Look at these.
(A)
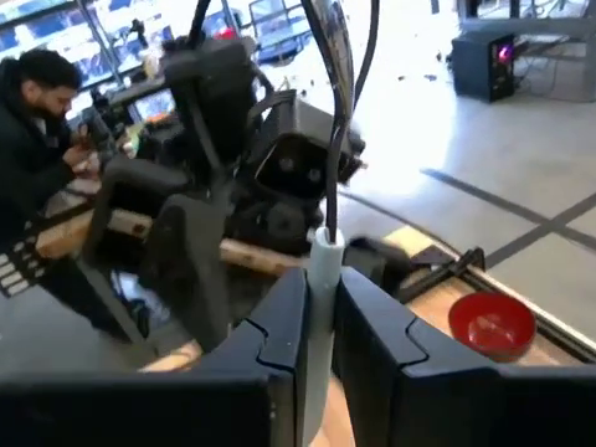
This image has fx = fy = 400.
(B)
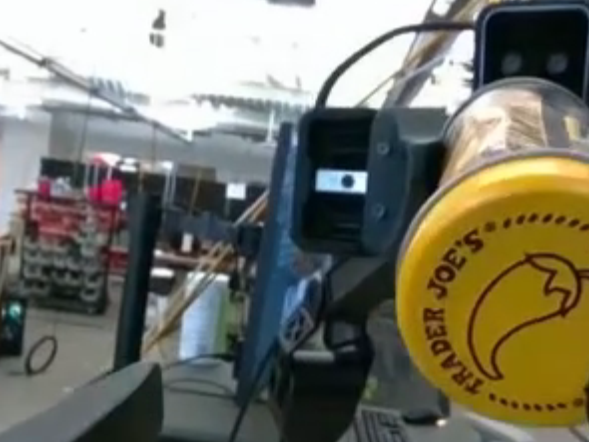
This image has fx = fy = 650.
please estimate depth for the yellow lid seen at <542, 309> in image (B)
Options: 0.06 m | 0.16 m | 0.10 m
0.10 m

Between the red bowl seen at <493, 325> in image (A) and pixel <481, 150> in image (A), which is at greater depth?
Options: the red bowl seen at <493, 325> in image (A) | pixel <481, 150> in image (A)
pixel <481, 150> in image (A)

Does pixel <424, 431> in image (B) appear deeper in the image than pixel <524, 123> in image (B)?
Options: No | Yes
Yes

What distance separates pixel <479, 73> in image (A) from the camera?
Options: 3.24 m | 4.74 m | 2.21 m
3.24 m

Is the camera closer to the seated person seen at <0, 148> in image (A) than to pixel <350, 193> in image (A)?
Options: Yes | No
Yes

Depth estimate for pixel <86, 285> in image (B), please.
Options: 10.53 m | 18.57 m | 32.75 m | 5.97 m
5.97 m

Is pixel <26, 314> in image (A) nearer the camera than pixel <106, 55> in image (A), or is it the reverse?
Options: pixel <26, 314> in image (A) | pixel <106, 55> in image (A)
pixel <26, 314> in image (A)

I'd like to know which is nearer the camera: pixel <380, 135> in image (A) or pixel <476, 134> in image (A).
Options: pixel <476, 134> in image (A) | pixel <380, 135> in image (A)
pixel <476, 134> in image (A)

